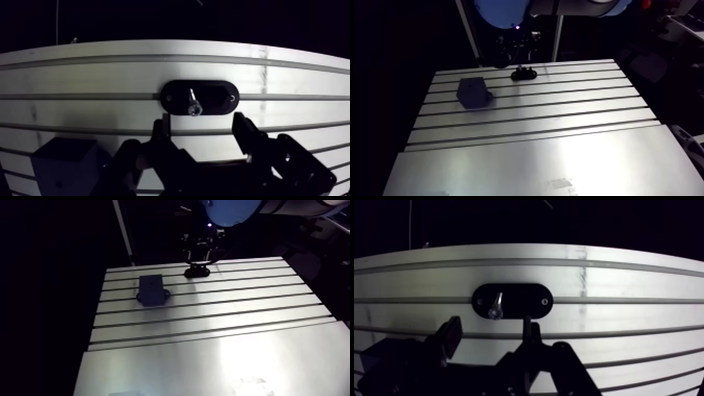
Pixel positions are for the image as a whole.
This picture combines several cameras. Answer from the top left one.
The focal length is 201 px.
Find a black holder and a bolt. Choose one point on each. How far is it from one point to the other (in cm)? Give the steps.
Black holder: pixel (221, 97), depth ≈ 25.0 cm
Bolt: pixel (194, 103), depth ≈ 21.0 cm
Offset across the image ≈ 4.2 cm
Depth offset = 25.0 - 21.0 = 4.0 cm
Total distance = √(offset across the image² + depth offset²) = √(4.2² + 4.0²) = 5.8 cm
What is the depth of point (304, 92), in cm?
26.3
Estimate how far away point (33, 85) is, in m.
0.255
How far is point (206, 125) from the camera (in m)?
0.269
